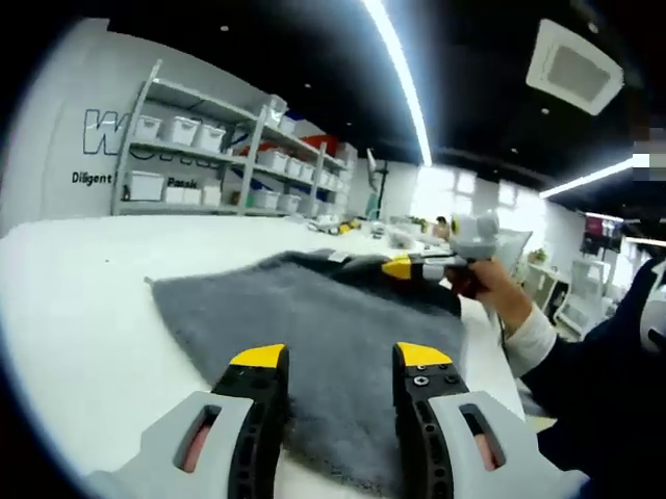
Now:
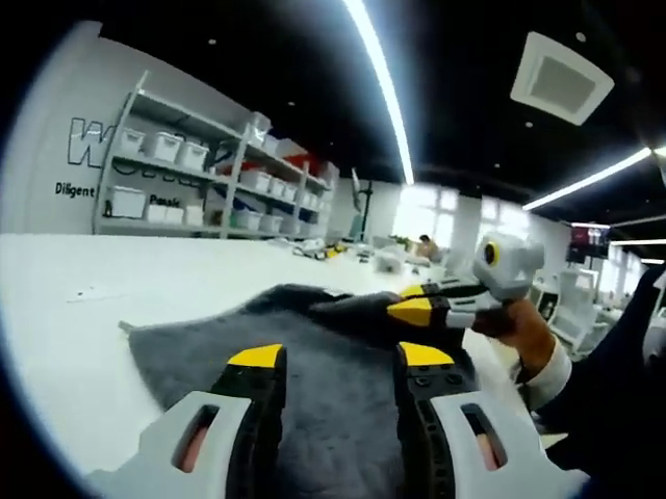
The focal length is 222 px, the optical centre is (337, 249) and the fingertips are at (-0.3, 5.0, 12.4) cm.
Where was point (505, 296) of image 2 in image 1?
[467, 255]
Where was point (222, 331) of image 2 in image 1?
[236, 283]
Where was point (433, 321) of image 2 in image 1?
[413, 274]
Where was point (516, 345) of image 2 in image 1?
[493, 304]
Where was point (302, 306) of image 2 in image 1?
[309, 265]
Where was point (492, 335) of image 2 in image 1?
[473, 295]
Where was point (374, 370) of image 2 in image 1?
[371, 322]
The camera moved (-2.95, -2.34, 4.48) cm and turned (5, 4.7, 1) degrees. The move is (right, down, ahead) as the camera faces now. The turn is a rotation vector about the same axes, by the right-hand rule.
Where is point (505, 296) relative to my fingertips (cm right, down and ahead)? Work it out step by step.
In image 1: (467, 255)
Lens distortion: too large to triangulate
Depth by eye ≈ 18.5 cm
Right of the camera ≈ 18.1 cm
Down from the camera ≈ 5.1 cm
Offset = (right, down, depth) − fingertips = (18.1, 5.1, 18.5) − (-0.3, 5.0, 12.4) = (18.4, 0.1, 6.1) cm
Would closing now pinch that exact spot? no
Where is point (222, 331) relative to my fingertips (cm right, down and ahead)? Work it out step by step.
In image 1: (236, 283)
Lens distortion: too large to triangulate
Depth by eye ≈ 23.3 cm
Right of the camera ≈ -14.1 cm
Down from the camera ≈ 10.0 cm
Offset = (right, down, depth) − fingertips = (-14.1, 10.0, 23.3) − (-0.3, 5.0, 12.4) = (-13.8, 5.0, 10.9) cm
Would closing now pinch that exact spot? no
